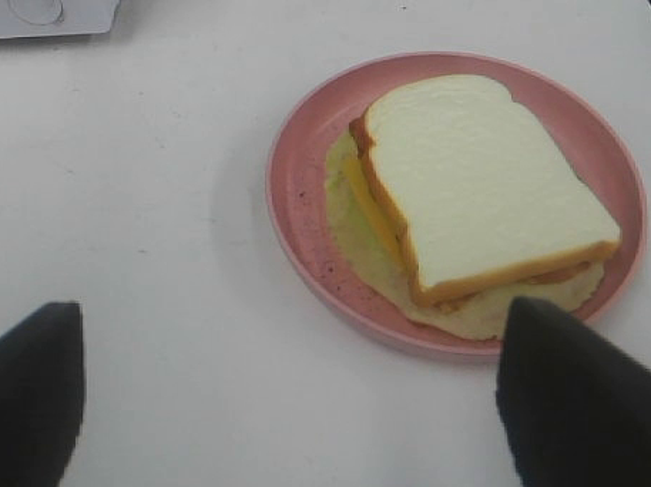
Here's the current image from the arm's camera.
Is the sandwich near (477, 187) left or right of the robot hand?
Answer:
right
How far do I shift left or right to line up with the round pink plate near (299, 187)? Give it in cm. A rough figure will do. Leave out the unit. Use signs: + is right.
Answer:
1
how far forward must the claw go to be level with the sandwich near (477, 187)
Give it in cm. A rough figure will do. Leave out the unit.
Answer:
24
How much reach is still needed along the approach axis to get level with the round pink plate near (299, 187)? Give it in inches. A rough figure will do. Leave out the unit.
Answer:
12
